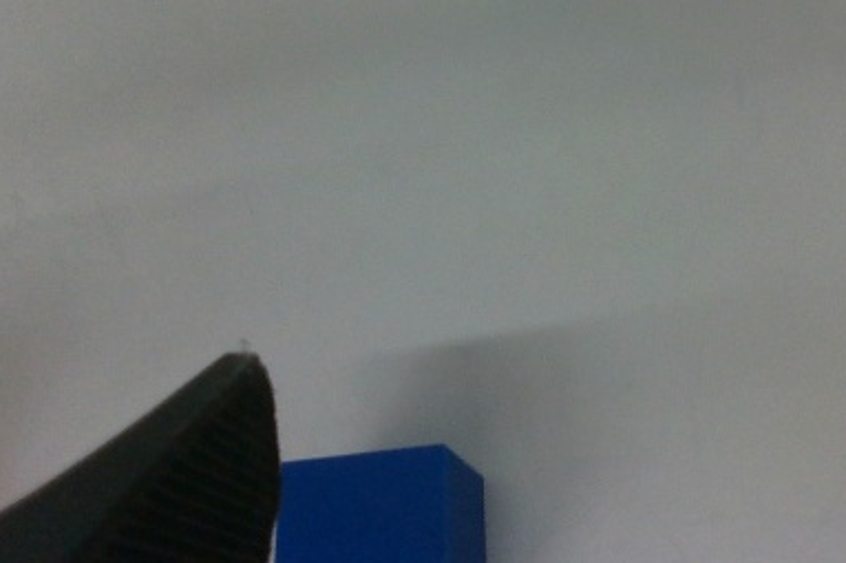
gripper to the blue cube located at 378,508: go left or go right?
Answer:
left
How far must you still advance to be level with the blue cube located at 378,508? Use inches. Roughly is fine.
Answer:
~5 in
